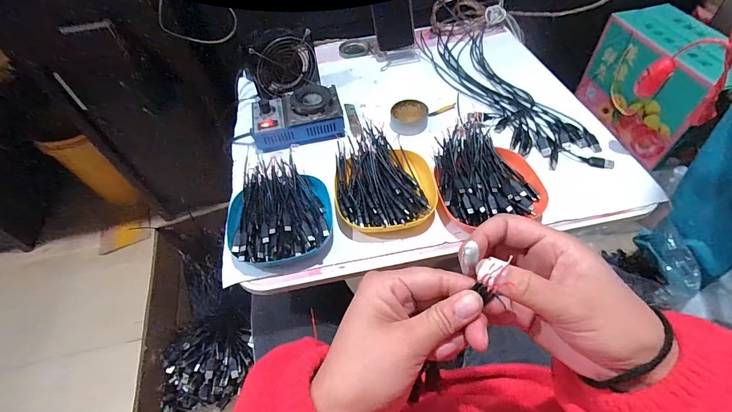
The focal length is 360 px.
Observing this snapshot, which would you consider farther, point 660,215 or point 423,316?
point 660,215

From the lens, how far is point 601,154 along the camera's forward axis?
1.763 ft

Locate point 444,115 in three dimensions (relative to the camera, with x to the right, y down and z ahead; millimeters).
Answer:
(135, -156, 621)

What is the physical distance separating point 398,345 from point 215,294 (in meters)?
0.82

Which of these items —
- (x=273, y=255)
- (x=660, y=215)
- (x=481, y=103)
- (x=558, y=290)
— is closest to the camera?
(x=558, y=290)

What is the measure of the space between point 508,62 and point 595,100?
17.06 inches

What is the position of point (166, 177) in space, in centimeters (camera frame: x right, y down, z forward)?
(-63.8, -9.3, 115.0)

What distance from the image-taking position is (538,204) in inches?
18.66

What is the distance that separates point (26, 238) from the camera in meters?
1.14

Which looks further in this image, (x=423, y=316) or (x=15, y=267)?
(x=15, y=267)

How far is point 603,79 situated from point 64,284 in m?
1.74

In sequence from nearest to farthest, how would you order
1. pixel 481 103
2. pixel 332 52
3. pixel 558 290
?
pixel 558 290 → pixel 481 103 → pixel 332 52

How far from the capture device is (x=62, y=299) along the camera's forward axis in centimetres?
117.2

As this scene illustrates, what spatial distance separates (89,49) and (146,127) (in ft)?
0.81

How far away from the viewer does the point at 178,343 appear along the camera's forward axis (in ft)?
2.30

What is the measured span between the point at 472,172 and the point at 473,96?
22.5cm

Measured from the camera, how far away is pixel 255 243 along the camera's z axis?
444 mm

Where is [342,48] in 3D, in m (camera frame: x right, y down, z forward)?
(-0.051, -0.339, 0.777)

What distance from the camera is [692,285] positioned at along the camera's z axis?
24.81 inches

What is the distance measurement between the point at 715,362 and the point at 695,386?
19 mm

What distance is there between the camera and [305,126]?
0.59m

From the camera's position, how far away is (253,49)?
603 millimetres

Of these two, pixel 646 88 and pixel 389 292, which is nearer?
pixel 389 292
